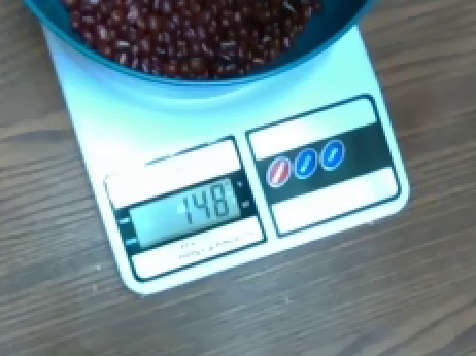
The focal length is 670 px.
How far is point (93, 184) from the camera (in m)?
0.332
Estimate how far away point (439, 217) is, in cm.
35.9
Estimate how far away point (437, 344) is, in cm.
35.1
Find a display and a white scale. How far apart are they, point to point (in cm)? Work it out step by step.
Display: pixel (198, 206), depth ≈ 33.4 cm
White scale: pixel (244, 169), depth ≈ 33.6 cm
Difference in the image plane ≈ 2.9 cm
Depth difference = 33.6 − 33.4 = 0.2 cm
Straight-line distance = √(difference in the image plane² + depth difference²) = √(2.9² + 0.2²) = 2.9 cm
